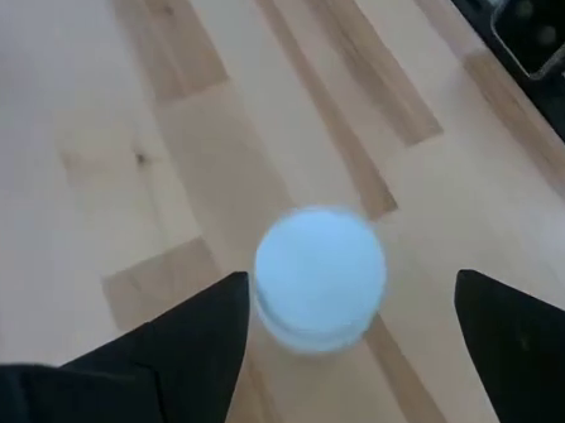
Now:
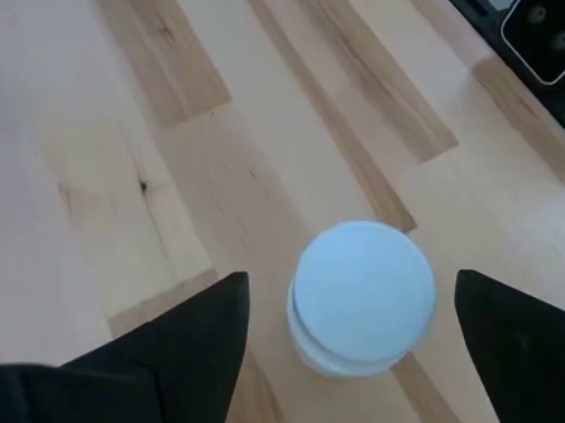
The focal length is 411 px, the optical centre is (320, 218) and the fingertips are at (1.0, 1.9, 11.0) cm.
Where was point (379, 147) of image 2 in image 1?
[366, 129]
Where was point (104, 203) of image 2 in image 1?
[102, 173]
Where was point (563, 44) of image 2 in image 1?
[548, 39]
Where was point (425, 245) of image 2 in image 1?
[407, 227]
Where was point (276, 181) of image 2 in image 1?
[266, 158]
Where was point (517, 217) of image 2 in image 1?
[496, 203]
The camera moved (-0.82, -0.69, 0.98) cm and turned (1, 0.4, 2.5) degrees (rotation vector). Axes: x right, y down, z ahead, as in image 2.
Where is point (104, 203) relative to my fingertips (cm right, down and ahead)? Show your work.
Match in image 1: (102, 173)
Lens distortion: small, but the shift is too small to rely on once the turn is undone
Depth by eye ~ 18.1 cm
Right of the camera = (x - centre x) * depth / focal length = (104 - 320) * 18.1 / 411 = -9.5 cm
Down from the camera = (y - centre y) * depth / focal length = (203 - 218) * 18.1 / 411 = -0.7 cm
From the fingertips = (right, down, depth) - fingertips = (-9.5, -0.7, 18.1) - (1.0, 1.9, 11.0) = (-10.5, -2.6, 7.1) cm
If I closed now, would that point be between the fingertips? no
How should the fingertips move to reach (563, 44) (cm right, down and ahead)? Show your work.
Match in image 1: (548, 39)
Lens distortion: small
With the camera's turn undone = (548, 39) rotated by (-1, -0.4, -2.5) degrees = (535, 39)
Disparity in x = 535 - 563 = -28 px
Pixels from centre = 535 - 320 = 215 px
Depth = (focal length * move right - pixels from centre * move ahead) / disparity = (411 * (-0.82) - 215 * 0.98) / (-28) = (-337.02 - 210.7) / (-28) = -547.72 / (-28) = 19.6 cm
Right of the camera ~ 11.7 cm
Down from the camera ~ -8.4 cm
From the fingertips = (right, down, depth) - fingertips = (11.7, -8.4, 19.6) - (1.0, 1.9, 11.0) = (10.7, -10.3, 8.6) cm
If I closed now, would that point be between the fingertips? no
